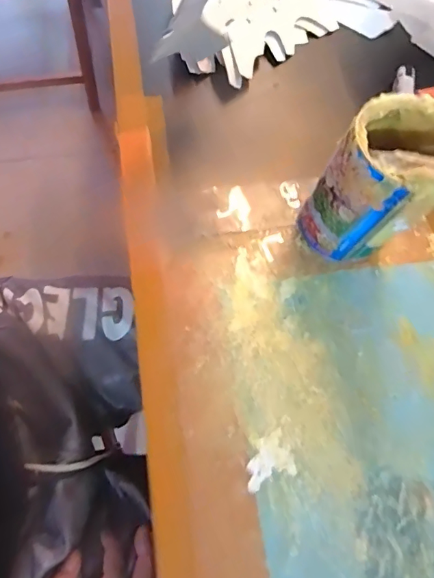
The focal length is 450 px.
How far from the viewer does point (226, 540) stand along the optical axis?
31.9 cm

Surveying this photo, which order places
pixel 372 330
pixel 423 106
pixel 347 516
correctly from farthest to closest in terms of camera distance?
1. pixel 372 330
2. pixel 347 516
3. pixel 423 106

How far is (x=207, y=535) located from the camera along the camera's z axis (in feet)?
1.043

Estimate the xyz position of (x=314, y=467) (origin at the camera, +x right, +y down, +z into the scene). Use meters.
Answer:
(0.056, 0.101, 0.332)

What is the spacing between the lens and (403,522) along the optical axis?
0.333m

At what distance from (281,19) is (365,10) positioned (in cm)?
9.5

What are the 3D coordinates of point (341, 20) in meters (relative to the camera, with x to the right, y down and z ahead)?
(0.132, -0.291, 0.449)

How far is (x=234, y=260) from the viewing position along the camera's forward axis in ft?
1.194

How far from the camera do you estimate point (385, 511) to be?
0.332 metres

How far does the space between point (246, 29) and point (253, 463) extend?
377mm

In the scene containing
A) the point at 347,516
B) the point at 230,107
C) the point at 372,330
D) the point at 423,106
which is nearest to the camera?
the point at 423,106

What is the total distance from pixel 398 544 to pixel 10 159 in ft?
3.835

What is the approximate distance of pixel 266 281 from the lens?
0.362 m

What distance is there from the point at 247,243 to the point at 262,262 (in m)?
0.019

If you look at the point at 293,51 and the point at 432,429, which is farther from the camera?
the point at 293,51

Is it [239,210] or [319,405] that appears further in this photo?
[239,210]

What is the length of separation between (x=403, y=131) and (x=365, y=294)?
0.126 meters

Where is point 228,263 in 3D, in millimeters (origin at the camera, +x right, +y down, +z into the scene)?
(6, -28, 363)

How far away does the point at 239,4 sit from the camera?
417 millimetres

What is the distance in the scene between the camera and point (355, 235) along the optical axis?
12.91 inches

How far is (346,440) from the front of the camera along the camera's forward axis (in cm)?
33.8

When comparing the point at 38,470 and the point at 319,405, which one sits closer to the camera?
the point at 319,405

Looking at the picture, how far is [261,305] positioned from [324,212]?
0.083m
